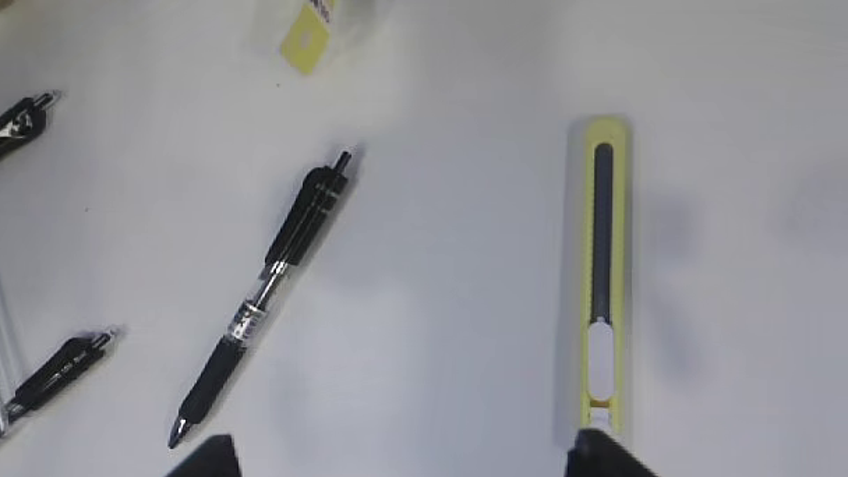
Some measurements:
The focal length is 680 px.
Is the knife at <599, 314> sitting left or right of the fingertips? Tell me briefly.
The lateral correction needed for the knife at <599, 314> is to the right.
how far ahead along the gripper direction is the knife at <599, 314>
[millimetres] Tell me briefly.
To be level with the knife at <599, 314>, the gripper must still advance 123 millimeters.
